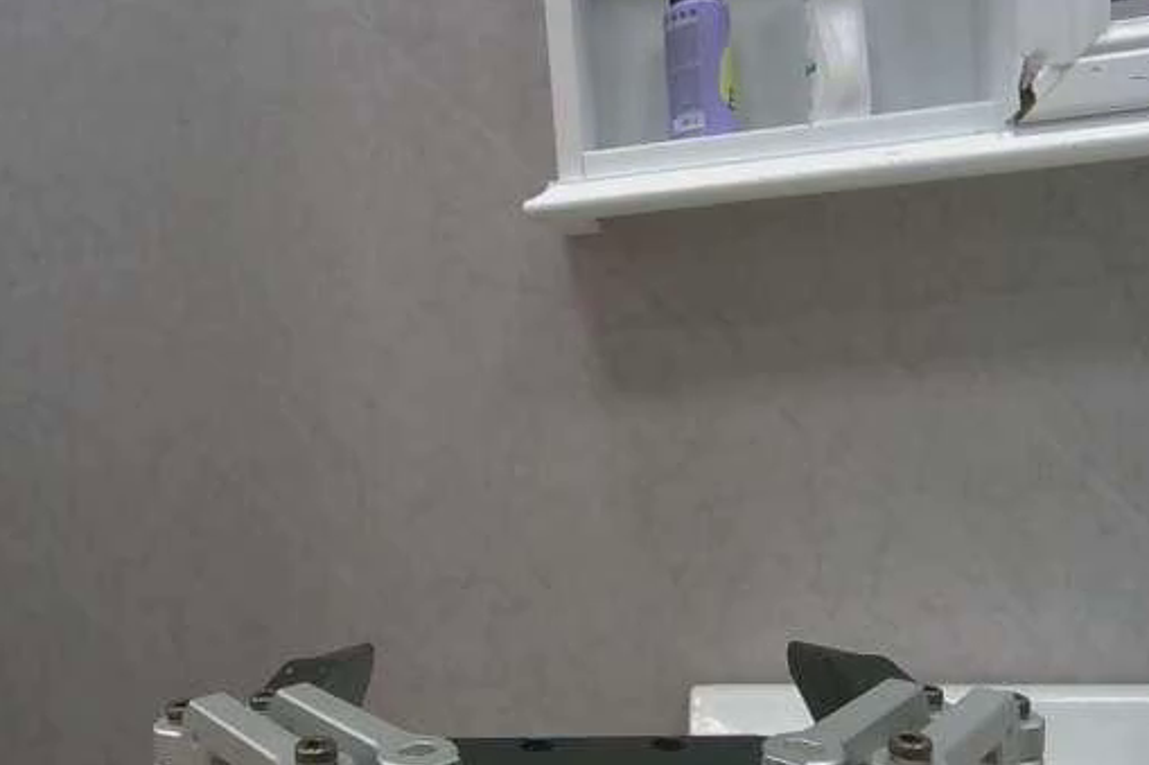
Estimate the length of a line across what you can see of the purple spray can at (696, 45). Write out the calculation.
Real span ≈ 4.1 cm
Endpoints: (666, 48), (729, 43)
Apparent span = √((729 − 666)² + (48 − 43)²) = 63 px
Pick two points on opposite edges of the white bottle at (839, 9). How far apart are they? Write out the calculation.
Real span ≈ 3.4 cm
Endpoints: (806, 12), (862, 8)
Apparent span = √((862 − 806)² + (12 − 8)²) = 56 px
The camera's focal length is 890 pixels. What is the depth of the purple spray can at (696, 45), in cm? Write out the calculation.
Distance = focal length × real span ÷ apparent span = 890 × 4.1 ÷ 63 = 57.9 cm
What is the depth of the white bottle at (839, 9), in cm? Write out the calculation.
Distance = focal length × real span ÷ apparent span = 890 × 3.4 ÷ 56 = 54.0 cm
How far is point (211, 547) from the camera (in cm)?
79.4
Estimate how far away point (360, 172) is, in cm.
71.4
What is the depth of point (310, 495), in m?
0.767
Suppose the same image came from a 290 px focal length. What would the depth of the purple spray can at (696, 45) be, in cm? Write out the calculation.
Distance = focal length × real span ÷ apparent span = 290 × 4.1 ÷ 63 = 18.9 cm
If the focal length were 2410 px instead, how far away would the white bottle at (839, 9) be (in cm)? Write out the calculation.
Distance = focal length × real span ÷ apparent span = 2410 × 3.4 ÷ 56 = 146.3 cm
